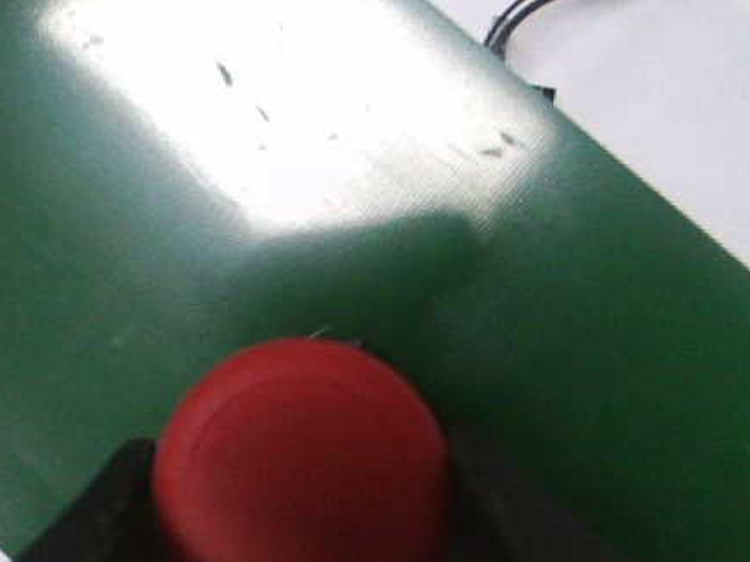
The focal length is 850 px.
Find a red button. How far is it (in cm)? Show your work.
Pixel: (302, 464)
Edges: (156, 494), (449, 494)
Size in pixels = 449 - 156 = 293 px
True size ≈ 3.4 cm
Distance = focal length * true size / size in pixels = 850 * 3.4 / 293 = 9.9 cm
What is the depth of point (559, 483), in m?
0.177
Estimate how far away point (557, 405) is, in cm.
17.7
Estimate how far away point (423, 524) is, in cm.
9.8
